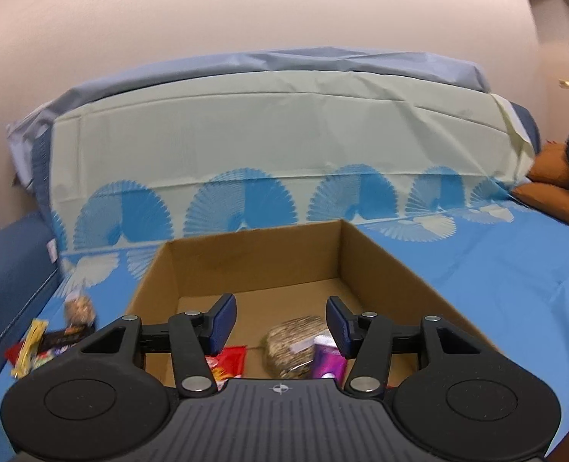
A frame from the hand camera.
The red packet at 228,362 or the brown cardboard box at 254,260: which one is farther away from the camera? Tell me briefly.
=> Probably the brown cardboard box.
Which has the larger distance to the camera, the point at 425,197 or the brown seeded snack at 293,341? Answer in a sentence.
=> The farther one is the point at 425,197.
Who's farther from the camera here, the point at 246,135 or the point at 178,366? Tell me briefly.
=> The point at 246,135.
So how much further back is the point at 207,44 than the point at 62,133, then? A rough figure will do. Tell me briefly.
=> Roughly 15 cm farther from the camera.
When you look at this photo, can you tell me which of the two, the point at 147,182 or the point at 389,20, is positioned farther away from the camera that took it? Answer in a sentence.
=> That's the point at 389,20.
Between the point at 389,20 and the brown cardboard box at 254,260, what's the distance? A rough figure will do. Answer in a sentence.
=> My estimate is 99 cm.
